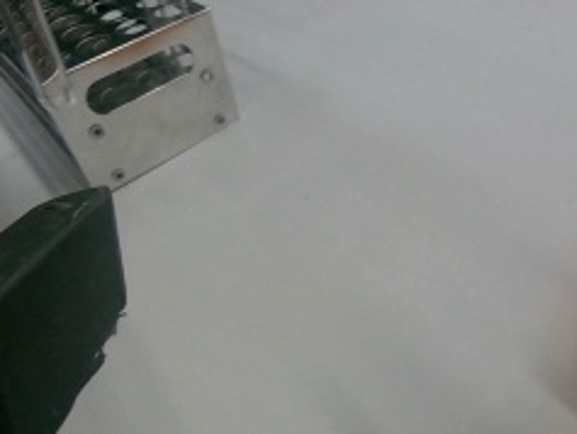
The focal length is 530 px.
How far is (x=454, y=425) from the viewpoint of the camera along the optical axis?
0.179 meters

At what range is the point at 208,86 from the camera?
1.043 feet

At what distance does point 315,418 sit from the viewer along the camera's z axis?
191 millimetres

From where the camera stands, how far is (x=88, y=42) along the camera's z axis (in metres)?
0.289

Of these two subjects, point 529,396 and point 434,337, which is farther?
point 434,337

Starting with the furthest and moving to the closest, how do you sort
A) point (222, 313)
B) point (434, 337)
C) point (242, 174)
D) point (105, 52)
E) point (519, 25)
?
point (519, 25) > point (242, 174) > point (105, 52) > point (222, 313) > point (434, 337)

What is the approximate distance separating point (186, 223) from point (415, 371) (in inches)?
5.63

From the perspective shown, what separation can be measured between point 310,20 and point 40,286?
0.397m

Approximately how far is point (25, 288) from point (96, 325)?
0.017 meters

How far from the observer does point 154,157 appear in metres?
0.317

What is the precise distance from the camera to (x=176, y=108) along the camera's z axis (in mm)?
312

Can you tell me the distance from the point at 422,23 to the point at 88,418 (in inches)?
13.20

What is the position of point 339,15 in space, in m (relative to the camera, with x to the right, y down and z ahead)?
(0.041, -0.161, 0.421)

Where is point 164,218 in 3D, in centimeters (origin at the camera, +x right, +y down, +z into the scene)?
(-6.6, 0.1, 28.7)

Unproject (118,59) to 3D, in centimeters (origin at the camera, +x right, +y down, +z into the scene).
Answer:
(-8.8, -8.2, 27.9)

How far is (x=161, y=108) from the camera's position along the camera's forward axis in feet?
1.005

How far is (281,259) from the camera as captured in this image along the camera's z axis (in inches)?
9.80

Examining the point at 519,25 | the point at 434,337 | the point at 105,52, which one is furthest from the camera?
the point at 519,25

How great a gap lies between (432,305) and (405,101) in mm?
152

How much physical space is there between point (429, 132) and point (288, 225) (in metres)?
0.100

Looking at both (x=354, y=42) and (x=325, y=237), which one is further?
(x=354, y=42)

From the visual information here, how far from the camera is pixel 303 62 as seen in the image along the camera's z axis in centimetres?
37.9

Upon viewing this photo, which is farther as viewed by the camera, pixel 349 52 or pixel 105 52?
pixel 349 52
